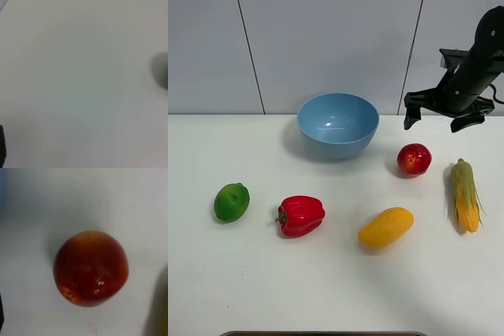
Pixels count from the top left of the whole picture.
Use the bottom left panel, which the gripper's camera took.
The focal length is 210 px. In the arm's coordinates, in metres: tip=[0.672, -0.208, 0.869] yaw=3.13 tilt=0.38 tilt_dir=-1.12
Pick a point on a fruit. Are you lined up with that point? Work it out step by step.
Fruit: pixel (90, 269)
Where the gripper would land: (100, 285)
Gap right in the picture ~ -0.008 m
Gap up in the picture ~ 0.014 m
Picture right, in the arm's axes = (cos(yaw), sin(yaw)) = (cos(3.13), sin(3.13)) = (-1.000, 0.012)
Picture up, in the arm's axes = (-sin(yaw), cos(yaw)) = (-0.012, -1.000)
Move = gap right * picture right + gap up * picture up = -0.008 * (-1.000, 0.012) + 0.014 * (-0.012, -1.000) = (0.008, -0.014) m
Goal = tip + move = (0.672, -0.208) + (0.008, -0.014) = (0.680, -0.222) m
Distance to move = sqrt(0.008**2 + (-0.014)**2) = 0.016 m
Lined up (within 0.02 m)? 0.016 < 0.02, so yes
